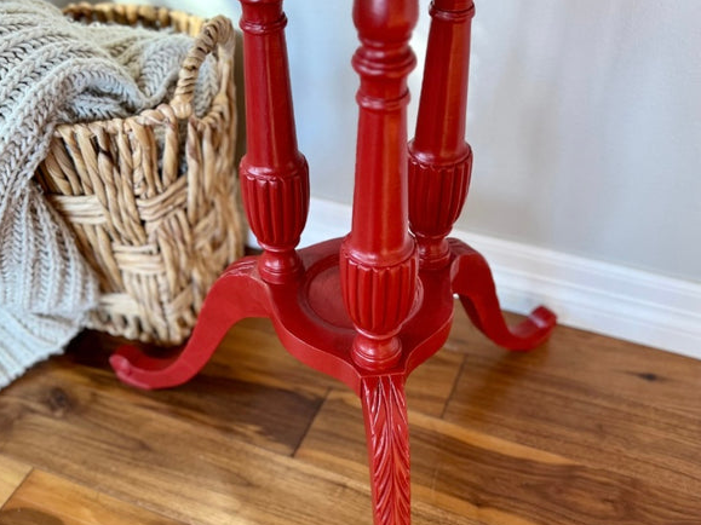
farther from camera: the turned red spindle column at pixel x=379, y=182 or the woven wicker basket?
woven wicker basket
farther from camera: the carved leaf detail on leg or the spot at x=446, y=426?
spot at x=446, y=426
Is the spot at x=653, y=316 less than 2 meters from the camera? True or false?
True
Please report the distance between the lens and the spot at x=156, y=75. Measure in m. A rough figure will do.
1.3
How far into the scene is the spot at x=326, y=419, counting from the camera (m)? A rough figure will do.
1.3
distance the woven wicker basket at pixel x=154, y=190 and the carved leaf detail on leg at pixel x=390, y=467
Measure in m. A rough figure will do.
0.4
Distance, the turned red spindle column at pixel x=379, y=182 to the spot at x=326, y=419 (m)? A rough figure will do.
0.4
